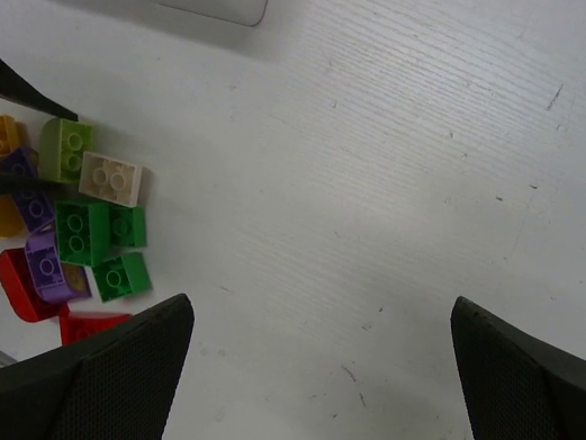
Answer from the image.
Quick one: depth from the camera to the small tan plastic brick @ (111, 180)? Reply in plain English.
Estimated at 32.8cm.

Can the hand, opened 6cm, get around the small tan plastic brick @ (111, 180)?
Yes

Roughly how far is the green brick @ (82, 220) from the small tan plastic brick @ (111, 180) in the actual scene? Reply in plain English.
Looks like 3.6cm.

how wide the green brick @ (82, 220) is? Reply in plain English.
The green brick @ (82, 220): about 3.8cm.

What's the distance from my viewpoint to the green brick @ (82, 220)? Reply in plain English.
Estimated at 32.3cm.

